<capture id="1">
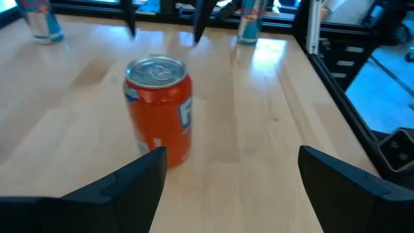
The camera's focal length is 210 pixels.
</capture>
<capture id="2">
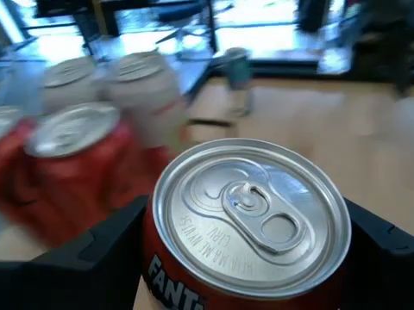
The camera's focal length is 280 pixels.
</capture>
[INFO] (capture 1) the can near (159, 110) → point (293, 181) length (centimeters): 18.7
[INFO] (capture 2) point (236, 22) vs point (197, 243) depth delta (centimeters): 324.6
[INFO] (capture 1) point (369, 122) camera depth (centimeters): 163.7
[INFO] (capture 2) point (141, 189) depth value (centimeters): 19.5
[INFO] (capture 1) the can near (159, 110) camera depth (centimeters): 18.6
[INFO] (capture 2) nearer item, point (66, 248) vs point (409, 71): point (66, 248)
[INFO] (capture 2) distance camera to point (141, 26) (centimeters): 367.3
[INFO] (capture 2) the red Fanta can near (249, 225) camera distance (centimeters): 7.3
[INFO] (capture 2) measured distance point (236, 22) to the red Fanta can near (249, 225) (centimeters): 362.2
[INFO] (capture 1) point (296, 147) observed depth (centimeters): 29.9
